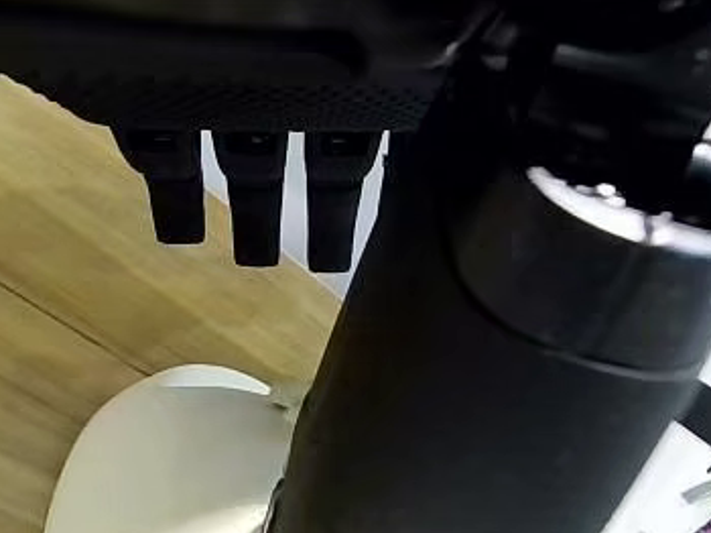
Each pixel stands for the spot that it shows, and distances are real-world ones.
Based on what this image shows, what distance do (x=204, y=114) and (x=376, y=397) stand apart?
42mm

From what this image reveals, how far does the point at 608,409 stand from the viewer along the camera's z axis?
0.065 m

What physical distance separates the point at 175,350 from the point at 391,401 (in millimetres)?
216

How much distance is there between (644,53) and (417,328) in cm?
3.2

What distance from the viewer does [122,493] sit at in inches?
7.31

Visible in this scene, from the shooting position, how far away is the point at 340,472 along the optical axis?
77mm

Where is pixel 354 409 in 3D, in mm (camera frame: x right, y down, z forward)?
(0, 17, 72)

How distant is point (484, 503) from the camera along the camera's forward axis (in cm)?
7.3

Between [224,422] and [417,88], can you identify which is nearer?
[417,88]

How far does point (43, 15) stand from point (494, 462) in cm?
6.4

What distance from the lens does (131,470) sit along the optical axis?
19.1cm

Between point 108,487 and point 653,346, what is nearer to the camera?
point 653,346

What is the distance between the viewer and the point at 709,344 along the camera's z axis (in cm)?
6.4

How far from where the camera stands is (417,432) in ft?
0.227

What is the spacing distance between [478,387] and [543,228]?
1.8 cm

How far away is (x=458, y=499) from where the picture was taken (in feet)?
0.240

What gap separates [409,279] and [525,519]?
0.033m

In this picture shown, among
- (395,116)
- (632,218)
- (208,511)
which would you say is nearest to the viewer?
(632,218)

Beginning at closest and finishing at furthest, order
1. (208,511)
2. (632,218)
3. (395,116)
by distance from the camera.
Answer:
(632,218) → (395,116) → (208,511)

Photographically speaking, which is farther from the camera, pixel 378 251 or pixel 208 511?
pixel 208 511

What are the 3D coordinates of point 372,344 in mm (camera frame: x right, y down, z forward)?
(2, 9, 68)

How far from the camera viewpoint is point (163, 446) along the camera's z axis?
0.196 meters

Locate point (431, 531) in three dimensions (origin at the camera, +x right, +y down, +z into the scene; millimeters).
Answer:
(9, 32, 77)
